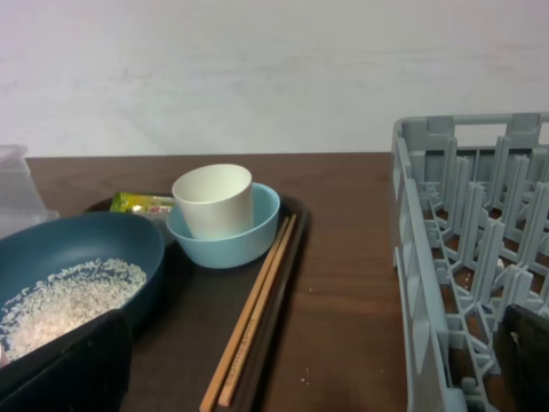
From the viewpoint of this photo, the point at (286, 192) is 51.7 centimetres away.
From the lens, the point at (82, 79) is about 67.0 centimetres away.
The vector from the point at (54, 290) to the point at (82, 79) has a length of 43.1 centimetres.
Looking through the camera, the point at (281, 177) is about 55.9 centimetres away.
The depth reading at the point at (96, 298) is 36.4 centimetres.
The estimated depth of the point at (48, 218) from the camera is 52.2 centimetres.
